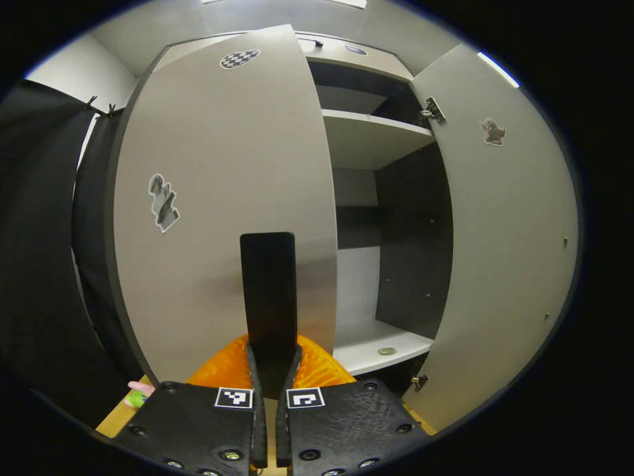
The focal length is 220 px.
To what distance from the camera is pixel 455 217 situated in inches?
11.00

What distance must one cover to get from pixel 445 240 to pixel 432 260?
0.05m

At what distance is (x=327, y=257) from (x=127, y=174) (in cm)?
25.2

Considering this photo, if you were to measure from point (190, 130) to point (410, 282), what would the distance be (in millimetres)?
480

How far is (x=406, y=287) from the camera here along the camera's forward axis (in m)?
0.43

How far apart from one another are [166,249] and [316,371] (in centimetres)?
18.9

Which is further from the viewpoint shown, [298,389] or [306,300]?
[306,300]

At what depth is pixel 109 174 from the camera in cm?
14.7

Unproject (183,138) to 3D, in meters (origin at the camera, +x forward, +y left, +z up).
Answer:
(0.175, 0.140, 0.128)

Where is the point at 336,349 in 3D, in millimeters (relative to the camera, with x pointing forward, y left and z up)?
(375, -51, -253)

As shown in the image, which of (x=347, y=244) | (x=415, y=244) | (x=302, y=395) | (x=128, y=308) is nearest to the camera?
(x=302, y=395)

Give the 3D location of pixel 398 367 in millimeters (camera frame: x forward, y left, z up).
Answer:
(390, -215, -341)

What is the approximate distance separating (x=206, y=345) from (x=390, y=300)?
433 millimetres

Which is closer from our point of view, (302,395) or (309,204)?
(302,395)

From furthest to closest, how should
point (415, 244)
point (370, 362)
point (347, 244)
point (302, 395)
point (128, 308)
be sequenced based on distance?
point (347, 244) > point (415, 244) > point (370, 362) > point (128, 308) > point (302, 395)

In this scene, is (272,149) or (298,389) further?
(272,149)

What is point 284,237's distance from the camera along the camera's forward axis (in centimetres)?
11.6

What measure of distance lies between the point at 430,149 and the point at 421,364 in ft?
1.49

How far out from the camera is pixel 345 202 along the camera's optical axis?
0.52 m

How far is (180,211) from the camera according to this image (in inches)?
7.06

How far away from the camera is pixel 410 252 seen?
41.7cm

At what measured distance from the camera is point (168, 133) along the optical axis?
0.17 metres

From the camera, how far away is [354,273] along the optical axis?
53.4 cm
